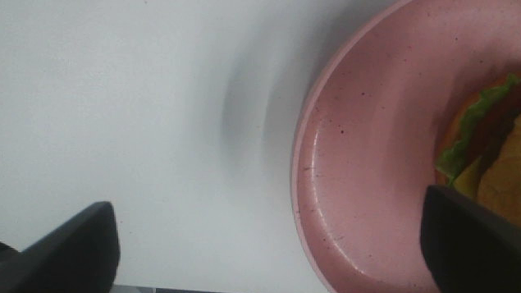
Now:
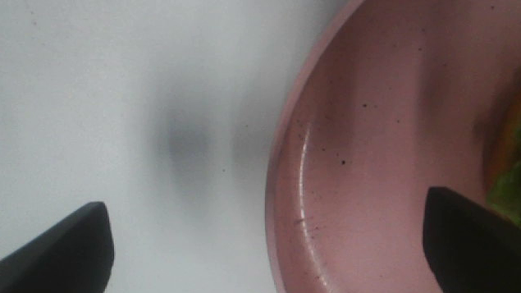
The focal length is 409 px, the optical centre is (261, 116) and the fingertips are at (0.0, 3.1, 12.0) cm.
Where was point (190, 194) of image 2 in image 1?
[232, 142]
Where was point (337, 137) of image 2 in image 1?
[341, 113]
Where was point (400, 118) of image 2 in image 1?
[385, 106]
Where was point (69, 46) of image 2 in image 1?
[167, 22]
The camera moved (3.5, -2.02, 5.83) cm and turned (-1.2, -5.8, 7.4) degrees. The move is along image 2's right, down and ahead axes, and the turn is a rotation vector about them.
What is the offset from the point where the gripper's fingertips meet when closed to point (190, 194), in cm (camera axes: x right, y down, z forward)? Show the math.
Same point in image 1: (232, 142)
Lens distortion: small
With the camera's turn undone = (232, 142) rotated by (1.2, 5.8, -7.4) degrees = (276, 134)
Disparity in x = 276 - 190 = 86 px
Pixels from centre = 276 - 261 = 15 px
Depth = (focal length × move right - pixels from centre × move ahead) / disparity = (409 × 3.5 - 15 × 5.83) / 86 = (1431.5 - 87.45) / 86 = 1344.05 / 86 = 15.6 cm
Right of the camera = (x - centre x) × depth / focal length = (190 - 261) × 15.6 / 409 = -2.7 cm
Down from the camera = (y - centre y) × depth / focal length = (194 - 116) × 15.6 / 409 = 3.0 cm
From the fingertips = (right, down, depth) - fingertips = (-2.7, 3.0, 15.6) - (0.0, 3.1, 12.0) = (-2.7, -0.1, 3.6) cm
Between the fingers? no
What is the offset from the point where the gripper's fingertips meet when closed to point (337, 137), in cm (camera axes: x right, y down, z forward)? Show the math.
Same point in image 1: (341, 113)
Lens distortion: small
With the camera's turn undone = (341, 113) rotated by (1.2, 5.8, -7.4) degrees = (383, 91)
Disparity in x = 383 - 337 = 46 px
Pixels from centre = 383 - 261 = 122 px
Depth = (focal length × move right - pixels from centre × move ahead) / disparity = (409 × 3.5 - 122 × 5.83) / 46 = (1431.5 - 711.26) / 46 = 720.24 / 46 = 15.7 cm
Right of the camera = (x - centre x) × depth / focal length = (337 - 261) × 15.7 / 409 = 2.9 cm
Down from the camera = (y - centre y) × depth / focal length = (137 - 116) × 15.7 / 409 = 0.8 cm
From the fingertips = (right, down, depth) - fingertips = (2.9, 0.8, 15.7) - (0.0, 3.1, 12.0) = (2.9, -2.3, 3.7) cm
Between the fingers? no
